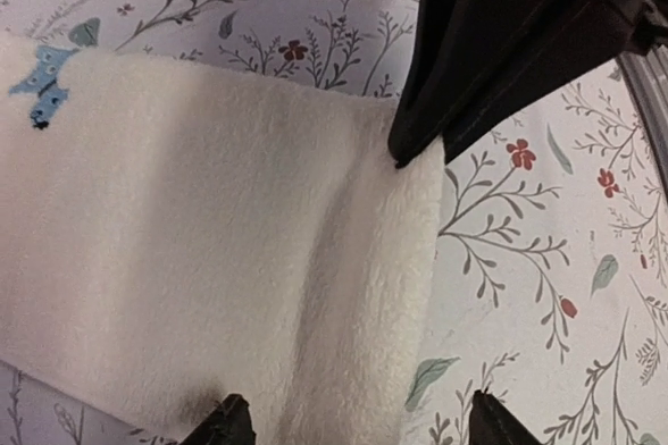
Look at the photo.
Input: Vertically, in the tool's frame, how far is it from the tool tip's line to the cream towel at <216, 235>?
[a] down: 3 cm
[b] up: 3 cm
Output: [b] up: 3 cm
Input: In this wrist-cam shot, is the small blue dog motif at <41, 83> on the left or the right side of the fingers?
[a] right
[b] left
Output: [b] left
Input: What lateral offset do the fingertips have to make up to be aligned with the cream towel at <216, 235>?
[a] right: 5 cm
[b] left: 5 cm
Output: [b] left: 5 cm
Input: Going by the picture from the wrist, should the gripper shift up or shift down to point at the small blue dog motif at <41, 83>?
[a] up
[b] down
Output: [a] up
